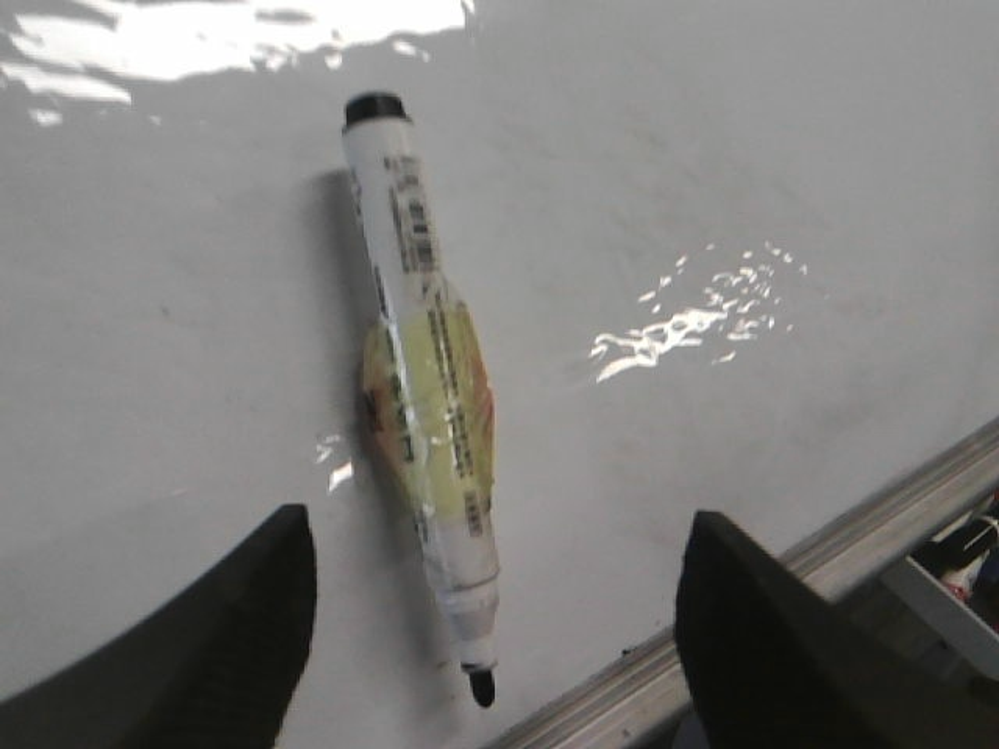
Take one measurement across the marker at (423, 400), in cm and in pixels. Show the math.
Actual size ≈ 2.7 cm
Endpoints: (365, 416), (489, 383)
Size in the image = √((489 − 365)² + (416 − 383)²) = 128 px
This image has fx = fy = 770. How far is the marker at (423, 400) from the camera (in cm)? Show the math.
Depth = focal length × actual size / size in the image = 770 × 2.7 / 128 = 16.2 cm
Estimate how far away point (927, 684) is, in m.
0.072
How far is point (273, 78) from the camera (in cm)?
16.8
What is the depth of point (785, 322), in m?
0.233
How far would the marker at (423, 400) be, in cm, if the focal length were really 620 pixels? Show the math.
Depth = focal length × actual size / size in the image = 620 × 2.7 / 128 = 13.1 cm
